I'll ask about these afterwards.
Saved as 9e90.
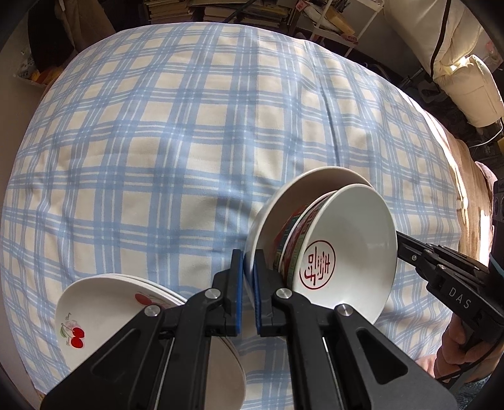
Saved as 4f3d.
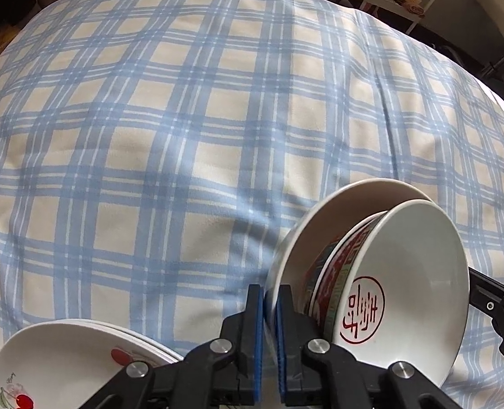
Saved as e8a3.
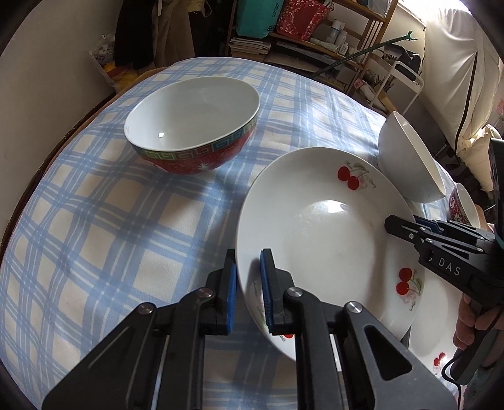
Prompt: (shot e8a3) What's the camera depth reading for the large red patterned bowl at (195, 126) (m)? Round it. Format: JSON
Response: {"result_m": 0.17}

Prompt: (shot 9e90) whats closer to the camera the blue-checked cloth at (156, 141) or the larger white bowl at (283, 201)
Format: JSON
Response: {"result": "larger white bowl"}

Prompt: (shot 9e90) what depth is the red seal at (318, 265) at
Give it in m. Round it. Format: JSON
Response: {"result_m": 0.15}

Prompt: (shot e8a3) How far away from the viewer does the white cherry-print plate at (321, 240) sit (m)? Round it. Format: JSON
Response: {"result_m": 0.15}

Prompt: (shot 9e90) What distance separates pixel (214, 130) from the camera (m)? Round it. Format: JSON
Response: {"result_m": 0.17}

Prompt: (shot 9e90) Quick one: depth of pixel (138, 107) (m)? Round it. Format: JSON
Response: {"result_m": 0.16}

